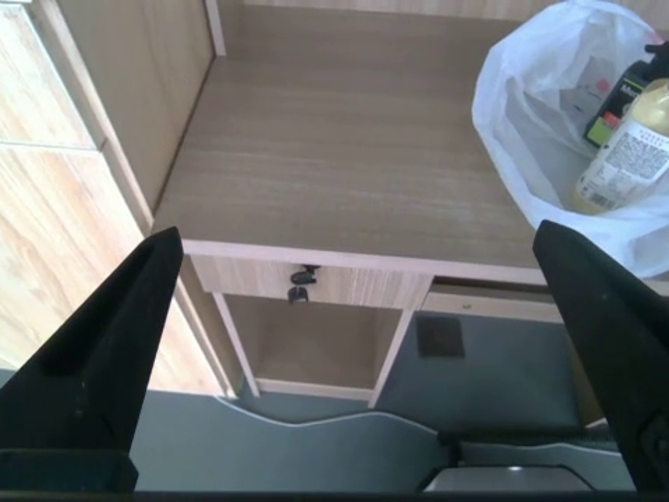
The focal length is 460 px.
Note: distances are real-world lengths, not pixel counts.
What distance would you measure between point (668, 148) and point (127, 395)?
19.82 inches

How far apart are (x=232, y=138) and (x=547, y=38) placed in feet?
1.309

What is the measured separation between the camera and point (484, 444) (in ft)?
3.454

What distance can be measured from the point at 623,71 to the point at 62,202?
0.657m

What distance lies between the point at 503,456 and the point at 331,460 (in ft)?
1.265

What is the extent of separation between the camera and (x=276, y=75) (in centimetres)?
64.5

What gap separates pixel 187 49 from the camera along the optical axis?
0.560 meters

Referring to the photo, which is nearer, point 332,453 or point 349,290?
point 349,290

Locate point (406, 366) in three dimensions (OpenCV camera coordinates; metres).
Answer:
(0.173, 0.284, 1.152)

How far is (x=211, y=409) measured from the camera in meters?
1.058

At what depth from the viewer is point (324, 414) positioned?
3.501 ft

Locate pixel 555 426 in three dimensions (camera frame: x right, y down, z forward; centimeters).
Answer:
(50.6, 40.4, 108.8)

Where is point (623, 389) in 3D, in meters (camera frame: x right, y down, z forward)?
(0.058, 0.028, 0.096)

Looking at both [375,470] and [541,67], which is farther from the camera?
[375,470]

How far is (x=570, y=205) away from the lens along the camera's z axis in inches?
20.74

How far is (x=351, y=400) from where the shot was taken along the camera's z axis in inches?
42.98

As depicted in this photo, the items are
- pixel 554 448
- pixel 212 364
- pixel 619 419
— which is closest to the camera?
pixel 619 419

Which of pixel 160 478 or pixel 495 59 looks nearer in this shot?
pixel 495 59

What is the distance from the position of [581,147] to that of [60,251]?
647mm

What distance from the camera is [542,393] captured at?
113.3cm

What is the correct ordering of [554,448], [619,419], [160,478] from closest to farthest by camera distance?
[619,419]
[160,478]
[554,448]

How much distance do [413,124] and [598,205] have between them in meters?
0.232

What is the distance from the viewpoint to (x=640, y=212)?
0.427 meters
